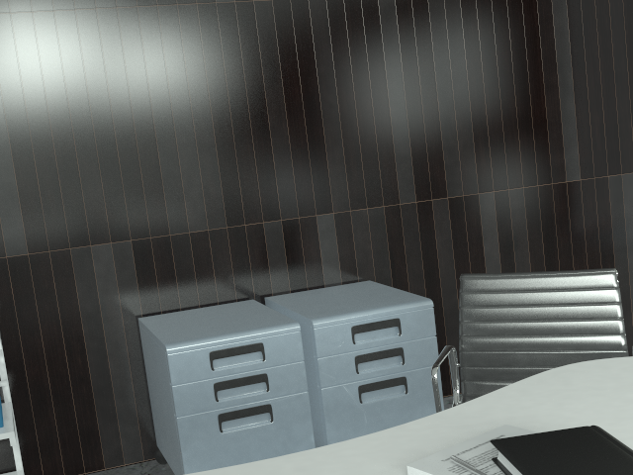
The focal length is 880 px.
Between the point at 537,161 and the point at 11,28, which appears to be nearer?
the point at 11,28

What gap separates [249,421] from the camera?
119 inches

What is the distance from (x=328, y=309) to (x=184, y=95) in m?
1.00

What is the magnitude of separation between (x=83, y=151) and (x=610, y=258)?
8.09ft

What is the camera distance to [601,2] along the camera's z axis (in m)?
4.04

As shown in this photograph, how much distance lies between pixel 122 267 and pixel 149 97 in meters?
0.66

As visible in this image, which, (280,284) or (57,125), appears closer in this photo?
(57,125)

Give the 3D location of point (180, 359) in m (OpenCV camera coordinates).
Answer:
(-0.45, 0.40, 2.88)

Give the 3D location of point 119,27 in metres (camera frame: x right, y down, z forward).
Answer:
(-0.74, -0.79, 3.28)

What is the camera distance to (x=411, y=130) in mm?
3738

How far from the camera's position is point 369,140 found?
12.0ft

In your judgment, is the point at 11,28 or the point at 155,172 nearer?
the point at 11,28

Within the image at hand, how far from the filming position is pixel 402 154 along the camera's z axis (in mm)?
3730

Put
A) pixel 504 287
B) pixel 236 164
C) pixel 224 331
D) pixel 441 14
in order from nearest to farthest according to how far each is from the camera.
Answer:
1. pixel 504 287
2. pixel 224 331
3. pixel 236 164
4. pixel 441 14

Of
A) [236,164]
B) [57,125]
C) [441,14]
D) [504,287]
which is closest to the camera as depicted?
[504,287]

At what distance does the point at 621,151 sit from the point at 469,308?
71.9 inches

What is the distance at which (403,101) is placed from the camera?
3.71 m

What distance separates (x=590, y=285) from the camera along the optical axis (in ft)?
8.51

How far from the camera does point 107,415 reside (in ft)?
11.1

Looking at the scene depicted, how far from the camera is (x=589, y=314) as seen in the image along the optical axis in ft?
8.49

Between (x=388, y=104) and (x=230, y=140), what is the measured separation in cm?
70

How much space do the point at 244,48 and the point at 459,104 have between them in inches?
38.7

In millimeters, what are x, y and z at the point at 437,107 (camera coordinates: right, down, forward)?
(518, -558, 3774)
